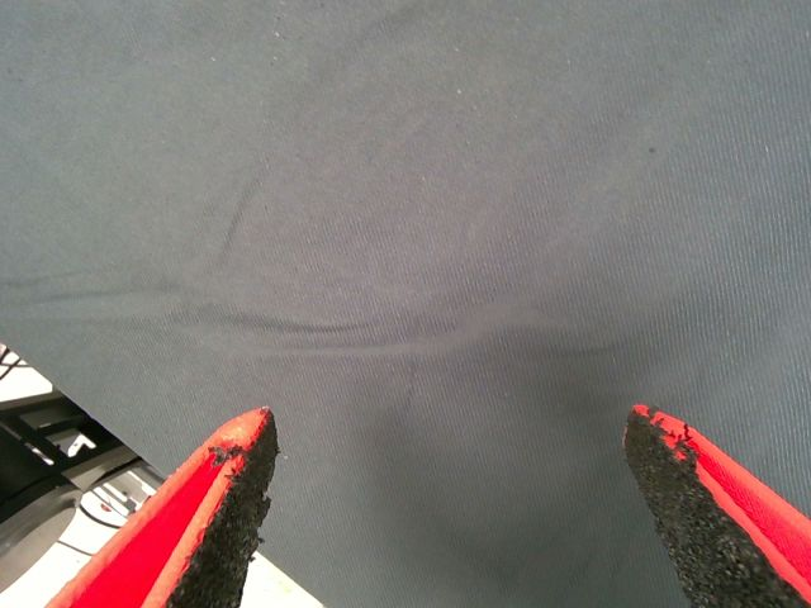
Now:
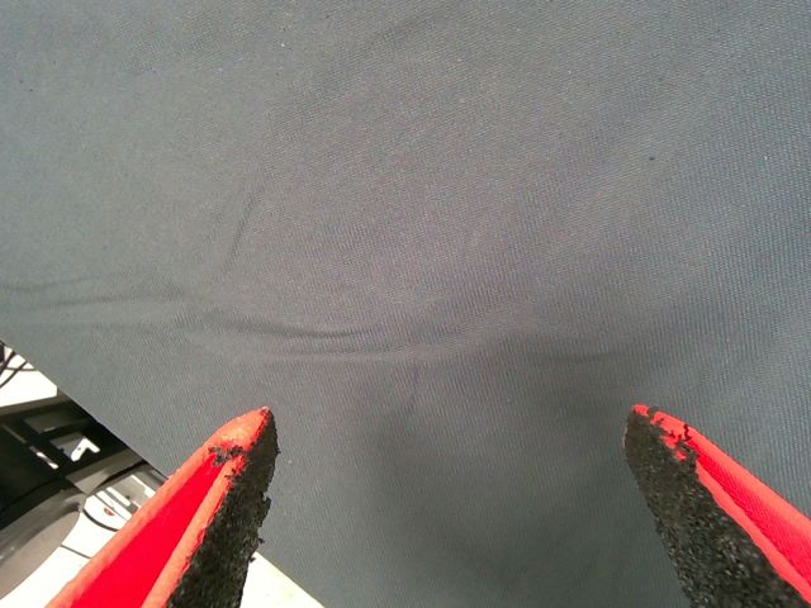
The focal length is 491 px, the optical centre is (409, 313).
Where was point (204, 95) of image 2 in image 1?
[197, 86]
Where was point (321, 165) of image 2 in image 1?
[316, 157]
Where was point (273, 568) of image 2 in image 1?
[270, 565]
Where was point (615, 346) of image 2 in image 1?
[614, 340]
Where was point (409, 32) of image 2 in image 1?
[406, 21]
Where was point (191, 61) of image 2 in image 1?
[184, 50]
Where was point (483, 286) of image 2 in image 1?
[481, 280]
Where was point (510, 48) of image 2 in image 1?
[508, 38]
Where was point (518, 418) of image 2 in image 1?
[516, 413]
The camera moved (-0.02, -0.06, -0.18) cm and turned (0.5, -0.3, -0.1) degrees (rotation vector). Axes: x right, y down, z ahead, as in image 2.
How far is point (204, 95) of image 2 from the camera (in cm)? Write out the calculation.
In image 1: (197, 86)
Lens distortion: small
With the camera's turn undone = (197, 86) rotated by (-0.5, 0.3, 0.1) degrees = (201, 91)
Disparity in y = 91 - 95 = -4 px, too small to triangulate
Depth by eye: about 15.5 cm
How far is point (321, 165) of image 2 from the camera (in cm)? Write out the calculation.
In image 1: (316, 157)
Lens distortion: small
With the camera's turn undone = (316, 157) rotated by (-0.5, 0.3, 0.1) degrees = (319, 162)
Disparity in y = 162 - 165 = -3 px, too small to triangulate
Depth by eye: about 15.4 cm
